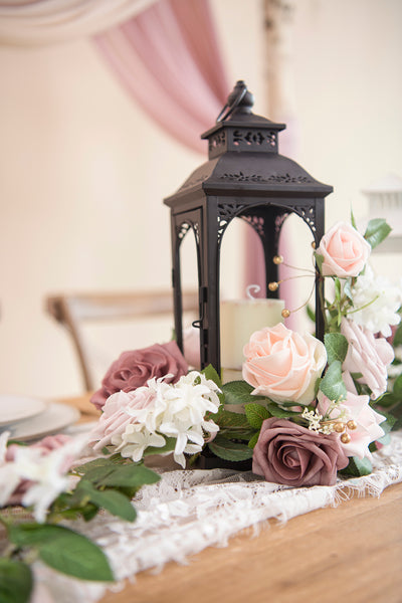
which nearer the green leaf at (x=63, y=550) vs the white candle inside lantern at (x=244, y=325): The green leaf
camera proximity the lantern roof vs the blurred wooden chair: The lantern roof
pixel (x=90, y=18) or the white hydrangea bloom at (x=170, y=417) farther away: Pixel (x=90, y=18)
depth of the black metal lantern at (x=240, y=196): 77 centimeters
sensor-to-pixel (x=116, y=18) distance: 209 centimeters
